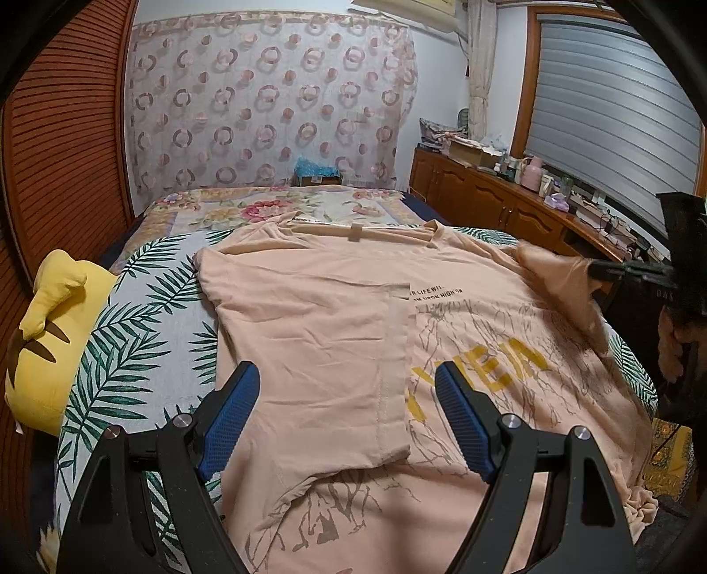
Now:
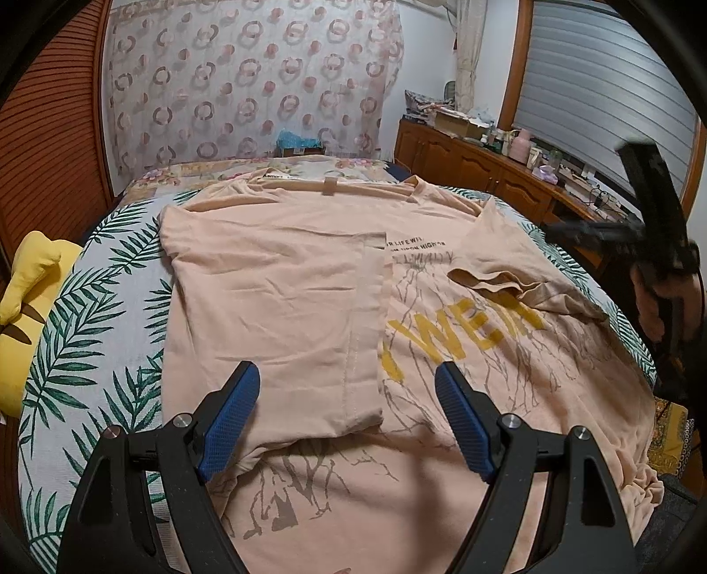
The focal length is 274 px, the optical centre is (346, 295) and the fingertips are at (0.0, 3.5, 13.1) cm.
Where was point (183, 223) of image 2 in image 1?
[220, 267]
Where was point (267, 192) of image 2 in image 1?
[297, 237]
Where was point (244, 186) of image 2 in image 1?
[274, 230]
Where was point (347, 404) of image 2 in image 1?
[381, 441]
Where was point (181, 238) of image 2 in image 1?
[219, 283]
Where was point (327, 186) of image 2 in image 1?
[353, 232]
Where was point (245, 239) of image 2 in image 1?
[281, 288]
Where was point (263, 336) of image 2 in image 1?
[305, 382]
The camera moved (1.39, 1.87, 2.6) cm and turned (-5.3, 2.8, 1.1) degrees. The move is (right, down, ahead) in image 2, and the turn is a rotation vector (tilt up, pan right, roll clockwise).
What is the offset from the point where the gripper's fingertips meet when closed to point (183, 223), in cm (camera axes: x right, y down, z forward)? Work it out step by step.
Match in image 1: (220, 267)
Lens distortion: too large to triangulate
Estimated depth ≈ 21.1 cm
Right of the camera ≈ -14.9 cm
Down from the camera ≈ -6.6 cm
From the fingertips = (right, down, depth) - fingertips = (-14.9, -6.6, 21.1) - (0.0, 3.5, 13.1) = (-14.9, -10.1, 8.0) cm
Is that point where the fingertips would close? no
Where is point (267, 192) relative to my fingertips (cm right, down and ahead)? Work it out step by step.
Match in image 1: (297, 237)
Lens distortion: too large to triangulate
Estimated depth ≈ 29.0 cm
Right of the camera ≈ -9.1 cm
Down from the camera ≈ -11.8 cm
From the fingertips = (right, down, depth) - fingertips = (-9.1, -11.8, 29.0) - (0.0, 3.5, 13.1) = (-9.1, -15.3, 15.9) cm
Is that point where the fingertips would close? no
